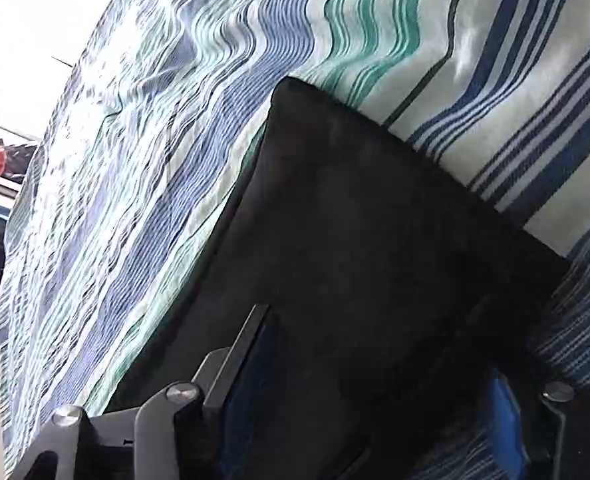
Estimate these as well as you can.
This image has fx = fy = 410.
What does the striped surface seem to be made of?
Woven fabric
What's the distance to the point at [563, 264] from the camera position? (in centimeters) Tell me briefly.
Approximately 8 cm.
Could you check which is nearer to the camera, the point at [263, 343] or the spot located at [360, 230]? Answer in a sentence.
The nearer one is the point at [263, 343].
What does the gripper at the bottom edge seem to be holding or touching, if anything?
The black item
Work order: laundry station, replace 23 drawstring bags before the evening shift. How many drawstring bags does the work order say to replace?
23 bags
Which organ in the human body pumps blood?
The heart
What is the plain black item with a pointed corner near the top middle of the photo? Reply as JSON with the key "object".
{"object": "piece of black cloth"}
